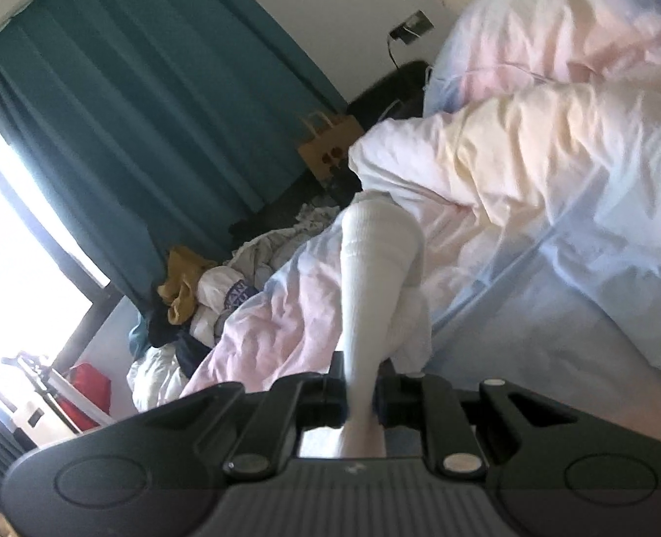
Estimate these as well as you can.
Point to the curtains, then give the depth in centimeters. Return JSON.
Answer:
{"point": [155, 90], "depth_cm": 138.8}
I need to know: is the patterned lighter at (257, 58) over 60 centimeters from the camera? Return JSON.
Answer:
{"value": null}
